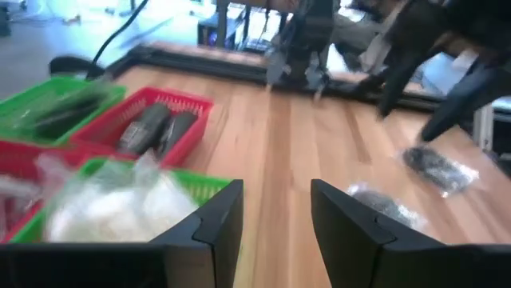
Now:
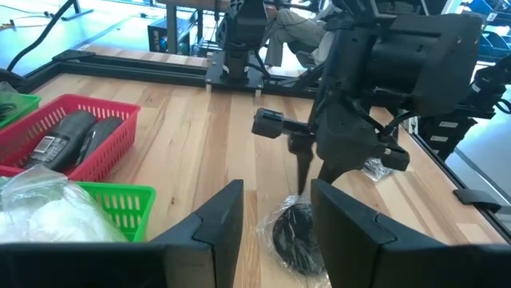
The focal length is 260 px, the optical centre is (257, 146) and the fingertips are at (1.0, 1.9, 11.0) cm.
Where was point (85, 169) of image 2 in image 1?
[170, 158]
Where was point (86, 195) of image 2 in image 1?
[179, 184]
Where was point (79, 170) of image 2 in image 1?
[166, 158]
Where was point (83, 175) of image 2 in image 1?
[168, 164]
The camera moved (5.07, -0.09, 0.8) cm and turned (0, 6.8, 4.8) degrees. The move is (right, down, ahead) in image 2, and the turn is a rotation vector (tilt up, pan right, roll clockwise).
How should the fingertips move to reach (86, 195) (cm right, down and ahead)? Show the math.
Match in image 1: (179, 184)
Lens distortion: small
Corrected for the turn = (179, 184) rotated by (0, -6.8, -4.8) degrees = (148, 194)
Disparity in x = 148 − 86 = 62 px
Pixels from centre = 148 − 257 = -109 px
Depth = (focal length × move right − pixels from centre × move ahead) / disparity = (260 × 5.07 − (-109) × 0.8) / 62 = (1318.2 − (-87.2)) / 62 = 1405.4 / 62 = 22.7 cm
Right of the camera ≈ -15.1 cm
Down from the camera ≈ 4.4 cm
Offset = (right, down, depth) − fingertips = (-15.1, 4.4, 22.7) − (1.0, 1.9, 11.0) = (-16.1, 2.5, 11.7) cm
Would closing now pinch that exact spot? no
